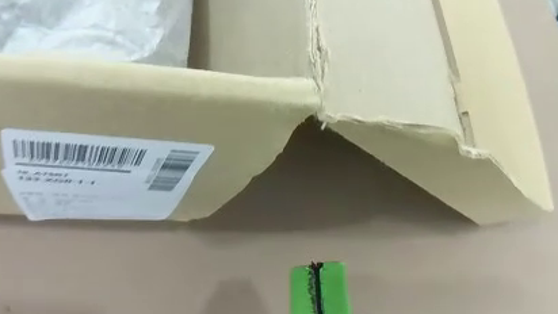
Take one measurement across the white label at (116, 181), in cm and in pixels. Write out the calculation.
True size ≈ 5.2 cm
Edges: (1, 172), (188, 187)
Size in pixels = √((188 − 1)² + (187 − 172)²) = 188 px
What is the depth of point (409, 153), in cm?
12.2
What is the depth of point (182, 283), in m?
0.20
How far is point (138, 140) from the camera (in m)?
0.10
